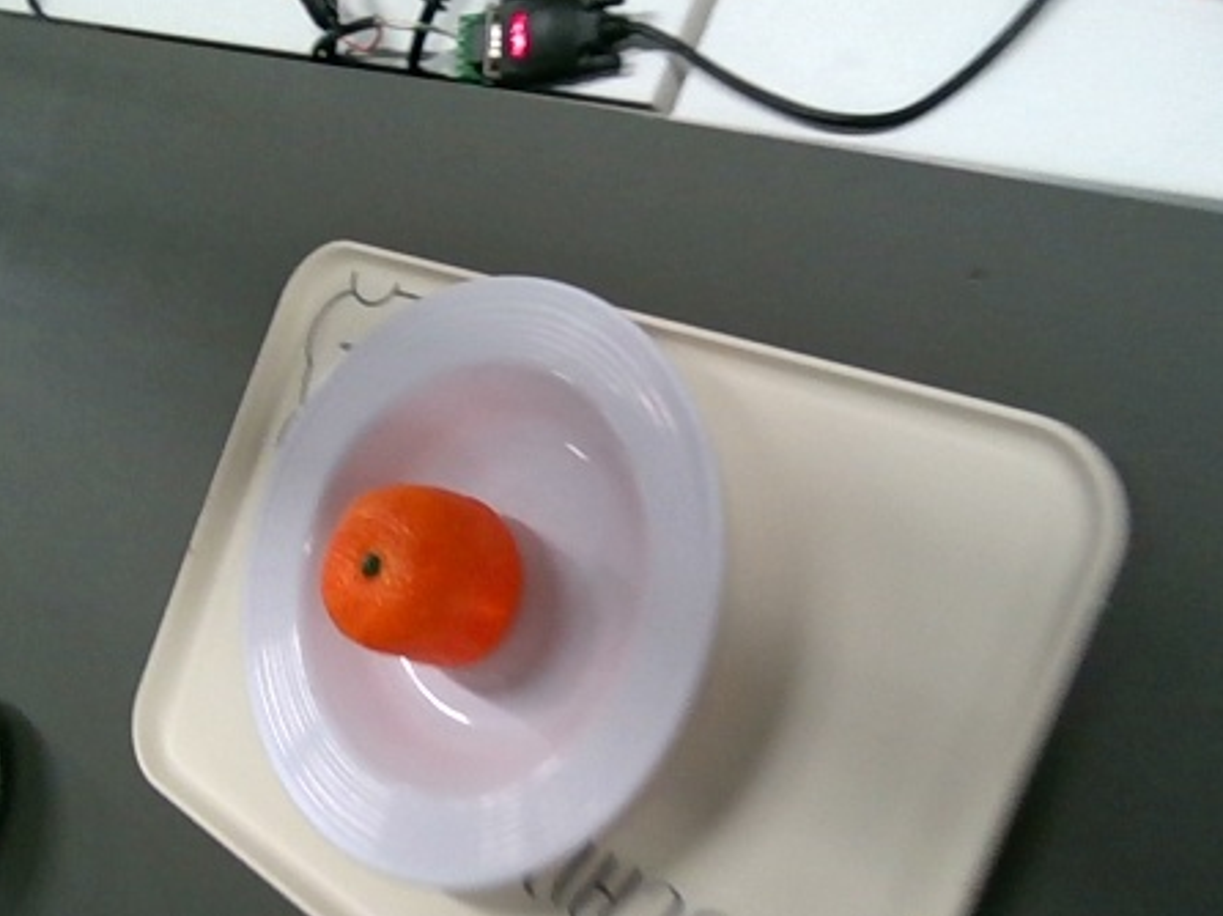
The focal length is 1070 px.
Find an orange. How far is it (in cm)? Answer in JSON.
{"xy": [426, 571], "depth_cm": 36.2}
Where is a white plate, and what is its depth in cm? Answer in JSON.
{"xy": [615, 423], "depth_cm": 37.6}
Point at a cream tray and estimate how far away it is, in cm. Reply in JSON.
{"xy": [914, 612], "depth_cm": 32.5}
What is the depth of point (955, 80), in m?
0.354
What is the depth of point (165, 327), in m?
0.559
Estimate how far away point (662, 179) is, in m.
0.402
